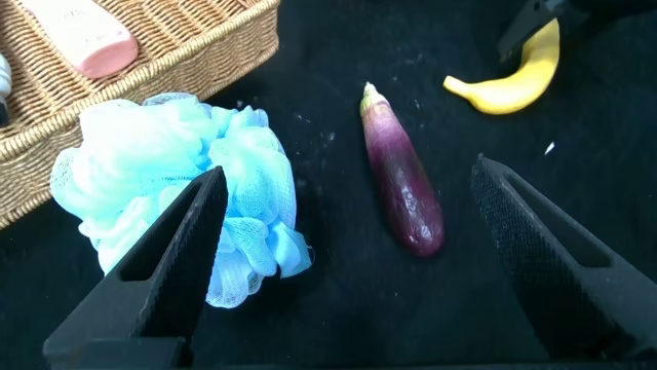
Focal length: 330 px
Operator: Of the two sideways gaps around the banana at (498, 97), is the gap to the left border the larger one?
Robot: Yes.
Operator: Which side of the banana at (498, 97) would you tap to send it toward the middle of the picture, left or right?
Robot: Right.
